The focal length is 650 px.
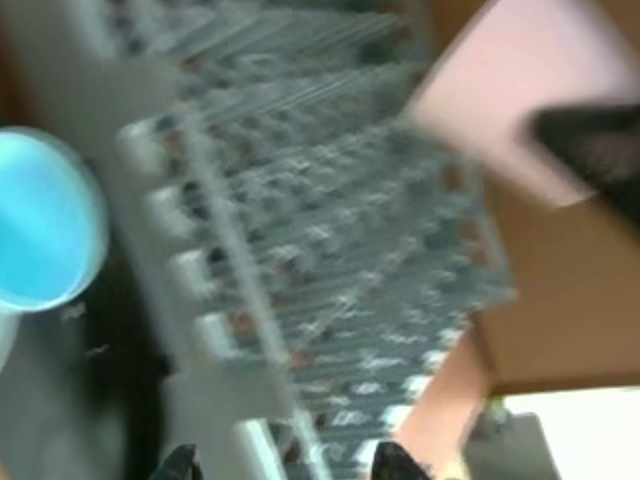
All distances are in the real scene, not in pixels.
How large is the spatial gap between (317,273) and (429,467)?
260 millimetres

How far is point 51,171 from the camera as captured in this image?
292mm

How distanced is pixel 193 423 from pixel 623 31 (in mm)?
717

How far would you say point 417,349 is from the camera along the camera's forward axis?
668mm

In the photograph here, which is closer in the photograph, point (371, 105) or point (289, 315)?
point (289, 315)

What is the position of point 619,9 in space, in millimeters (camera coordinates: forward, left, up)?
(815, -368, 285)

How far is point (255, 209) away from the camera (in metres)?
0.539

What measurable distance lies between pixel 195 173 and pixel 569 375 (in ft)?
2.541

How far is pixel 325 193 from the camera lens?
2.089ft

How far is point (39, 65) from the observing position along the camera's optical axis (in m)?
0.388

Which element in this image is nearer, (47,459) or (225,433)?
(47,459)

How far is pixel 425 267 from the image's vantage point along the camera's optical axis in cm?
71.5

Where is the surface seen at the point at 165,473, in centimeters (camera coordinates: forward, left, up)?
(8.1, 2.0, -3.0)

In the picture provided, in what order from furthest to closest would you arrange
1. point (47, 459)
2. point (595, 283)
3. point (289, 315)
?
point (595, 283), point (289, 315), point (47, 459)

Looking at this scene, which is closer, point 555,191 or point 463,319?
point 555,191

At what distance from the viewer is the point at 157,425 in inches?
15.69

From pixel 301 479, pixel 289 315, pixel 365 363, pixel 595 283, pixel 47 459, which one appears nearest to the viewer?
pixel 47 459

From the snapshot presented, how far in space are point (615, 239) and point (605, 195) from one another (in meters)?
0.642

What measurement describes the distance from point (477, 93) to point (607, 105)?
0.049 m

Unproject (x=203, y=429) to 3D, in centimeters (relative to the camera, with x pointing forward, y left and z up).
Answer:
(41.0, 7.5, -12.1)

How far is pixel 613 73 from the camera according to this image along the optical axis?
0.270m

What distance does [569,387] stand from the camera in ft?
3.188

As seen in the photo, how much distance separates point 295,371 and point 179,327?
15.9cm
